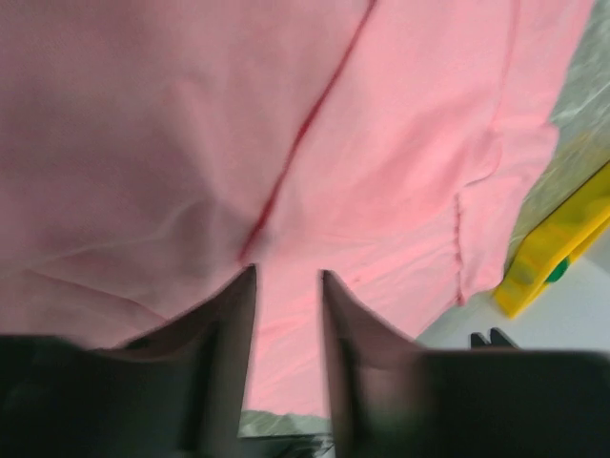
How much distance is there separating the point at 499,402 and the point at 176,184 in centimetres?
11.4

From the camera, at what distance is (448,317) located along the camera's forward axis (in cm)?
67.0

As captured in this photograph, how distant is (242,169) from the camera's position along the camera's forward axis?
0.14m

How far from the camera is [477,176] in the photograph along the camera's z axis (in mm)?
278

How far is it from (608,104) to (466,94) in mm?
313

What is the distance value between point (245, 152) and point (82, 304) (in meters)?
0.08

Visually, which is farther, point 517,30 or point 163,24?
point 517,30

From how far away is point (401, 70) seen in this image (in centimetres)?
15.4

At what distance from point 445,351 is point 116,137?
100 mm

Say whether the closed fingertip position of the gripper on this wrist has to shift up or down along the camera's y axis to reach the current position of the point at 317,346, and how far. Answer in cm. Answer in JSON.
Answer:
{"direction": "down", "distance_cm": 8.2}

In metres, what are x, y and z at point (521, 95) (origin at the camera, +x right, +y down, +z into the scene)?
(0.142, -0.088, 0.241)

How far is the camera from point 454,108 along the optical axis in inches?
7.80

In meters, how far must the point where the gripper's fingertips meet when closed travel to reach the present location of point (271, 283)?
0.06

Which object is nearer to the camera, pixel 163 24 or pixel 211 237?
pixel 163 24

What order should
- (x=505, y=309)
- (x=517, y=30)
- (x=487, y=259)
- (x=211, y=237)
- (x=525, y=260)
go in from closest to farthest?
(x=211, y=237), (x=517, y=30), (x=487, y=259), (x=525, y=260), (x=505, y=309)

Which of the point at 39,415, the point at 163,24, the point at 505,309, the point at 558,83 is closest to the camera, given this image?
the point at 39,415

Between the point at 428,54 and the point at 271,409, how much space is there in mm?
331

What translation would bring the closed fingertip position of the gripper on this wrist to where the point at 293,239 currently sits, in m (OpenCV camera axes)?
(0.001, -0.014, 0.039)

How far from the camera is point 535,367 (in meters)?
0.03

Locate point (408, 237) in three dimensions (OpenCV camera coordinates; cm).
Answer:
(7.9, 0.4, 28.3)

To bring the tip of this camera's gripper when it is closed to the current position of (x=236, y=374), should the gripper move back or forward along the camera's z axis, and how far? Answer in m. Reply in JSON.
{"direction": "back", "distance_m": 0.052}

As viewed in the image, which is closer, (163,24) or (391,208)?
(163,24)

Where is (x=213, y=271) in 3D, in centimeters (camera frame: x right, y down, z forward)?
(-4.0, 1.8, 16.7)

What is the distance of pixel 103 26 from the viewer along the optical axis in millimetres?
82

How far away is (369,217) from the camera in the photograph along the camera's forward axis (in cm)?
22.4

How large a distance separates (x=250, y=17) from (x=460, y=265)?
0.40 meters

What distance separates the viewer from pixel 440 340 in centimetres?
81.9
